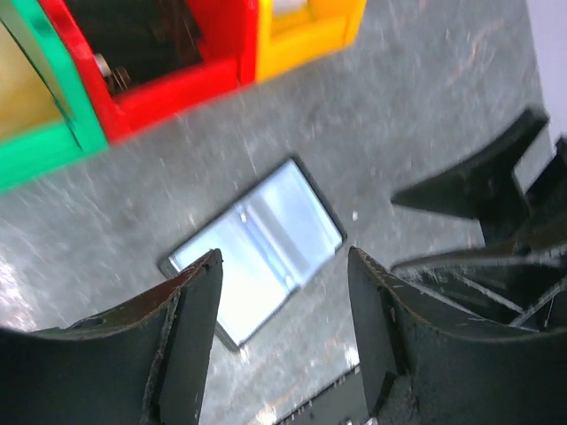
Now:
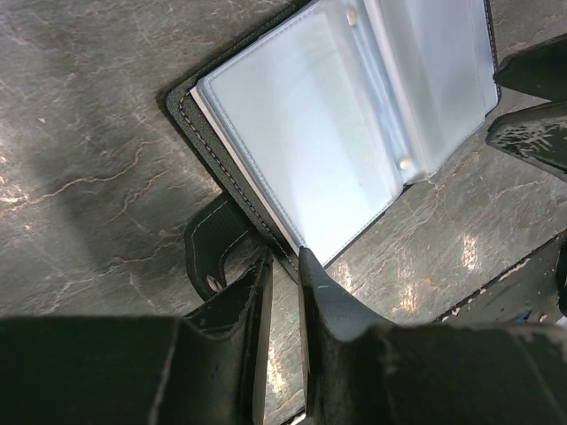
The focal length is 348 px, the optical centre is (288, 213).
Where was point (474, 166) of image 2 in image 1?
[346, 268]
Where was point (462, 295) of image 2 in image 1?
hidden
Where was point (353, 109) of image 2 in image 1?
[253, 253]
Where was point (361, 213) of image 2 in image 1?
[269, 304]
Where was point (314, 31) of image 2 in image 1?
[226, 225]
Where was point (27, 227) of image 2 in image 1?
hidden
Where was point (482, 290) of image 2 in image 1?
hidden
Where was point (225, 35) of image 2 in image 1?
[187, 233]
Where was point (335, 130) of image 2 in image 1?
[244, 264]
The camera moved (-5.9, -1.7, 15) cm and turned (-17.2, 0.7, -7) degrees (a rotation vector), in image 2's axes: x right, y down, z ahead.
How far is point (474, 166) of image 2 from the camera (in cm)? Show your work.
Same point in image 1: (346, 268)
Lens distortion: small
Without the rotation = (346, 268) rotated by (17.2, -0.7, 7) degrees = (341, 169)
Parallax in x = 341 - 474 = -133 px
Pixels from centre = 341 - 288 = 53 px
Depth = (focal length × move right - pixels from centre × move ahead) / parallax = (348 × (-5.9) - 53 × 15) / (-133) = (-2053.2 - 795) / (-133) = -2848.2 / (-133) = 21.4 cm
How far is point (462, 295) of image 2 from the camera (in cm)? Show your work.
Same point in image 1: hidden, so can't triangulate
Estimated depth ≈ 25.2 cm
